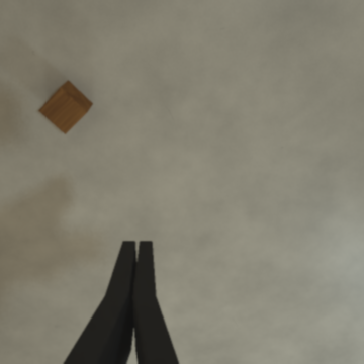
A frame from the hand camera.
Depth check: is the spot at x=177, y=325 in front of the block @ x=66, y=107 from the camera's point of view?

Nope.

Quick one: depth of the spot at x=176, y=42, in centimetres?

It's about 26.6 cm away.

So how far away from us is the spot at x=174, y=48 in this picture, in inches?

Approximately 10.5 in.

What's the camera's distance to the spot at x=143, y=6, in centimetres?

It's about 25.5 cm away.

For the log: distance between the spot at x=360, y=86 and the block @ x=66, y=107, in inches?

roughly 8.2 in

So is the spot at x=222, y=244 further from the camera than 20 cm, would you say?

Yep.

